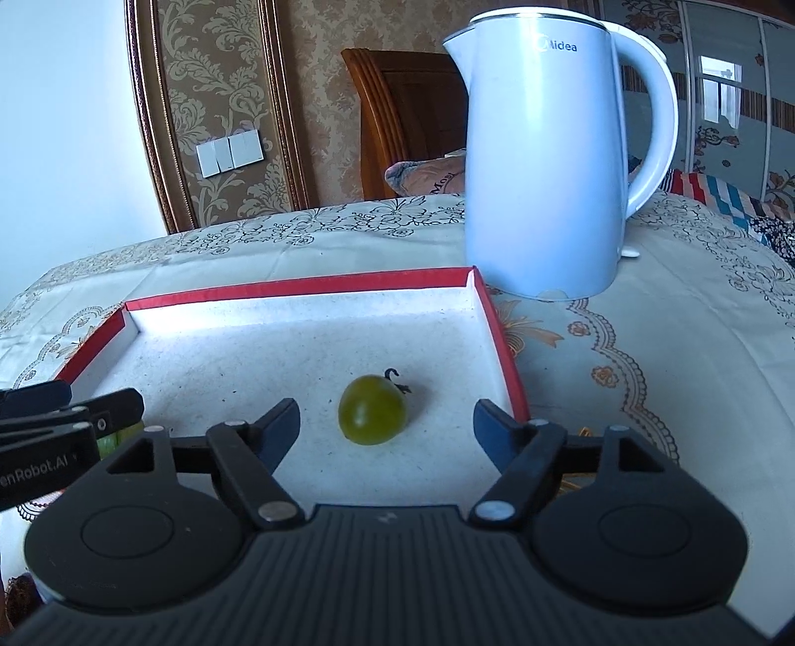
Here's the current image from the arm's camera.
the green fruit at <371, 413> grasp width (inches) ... 1.3
